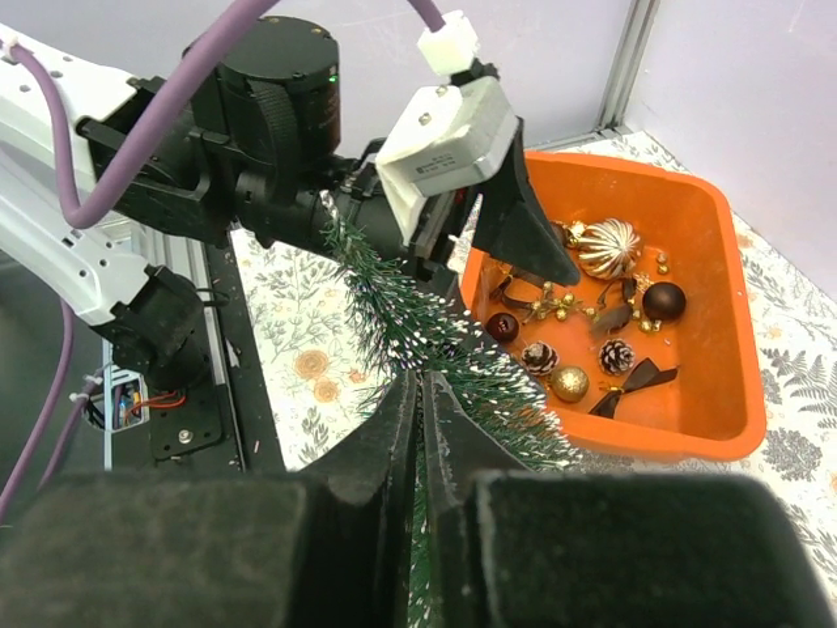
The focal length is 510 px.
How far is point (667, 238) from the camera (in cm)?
67.3
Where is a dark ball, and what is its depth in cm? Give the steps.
Location: (663, 301)
Opposite edges: (664, 281), (664, 321)
Apparent span = 321 - 281 = 40 px
Actual span ~ 4.6 cm
Distance from the camera = focal length * actual span / apparent span = 510 * 4.6 / 40 = 58.6 cm
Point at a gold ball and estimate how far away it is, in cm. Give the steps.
Location: (570, 382)
Opposite edges: (551, 384), (589, 384)
Apparent span = 589 - 551 = 38 px
Actual span ~ 3.9 cm
Distance from the camera = focal length * actual span / apparent span = 510 * 3.9 / 38 = 52.3 cm
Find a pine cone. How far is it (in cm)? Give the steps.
Location: (617, 353)
Opposite edges: (616, 339), (616, 374)
Apparent span = 374 - 339 = 35 px
Actual span ~ 3.9 cm
Distance from the camera = focal length * actual span / apparent span = 510 * 3.9 / 35 = 56.8 cm
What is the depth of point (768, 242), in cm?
71.5
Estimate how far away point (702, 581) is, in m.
0.029
